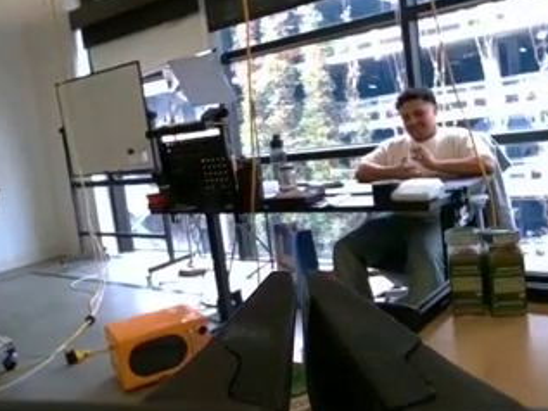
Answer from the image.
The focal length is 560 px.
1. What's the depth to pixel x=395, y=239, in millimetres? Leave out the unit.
2267
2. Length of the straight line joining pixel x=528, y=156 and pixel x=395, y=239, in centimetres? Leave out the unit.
127.1
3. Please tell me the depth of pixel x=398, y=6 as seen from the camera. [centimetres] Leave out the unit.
331.2
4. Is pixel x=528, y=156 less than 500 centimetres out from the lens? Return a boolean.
true
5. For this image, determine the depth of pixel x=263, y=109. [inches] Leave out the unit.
152.0
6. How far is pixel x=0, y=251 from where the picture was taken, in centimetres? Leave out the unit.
445.0
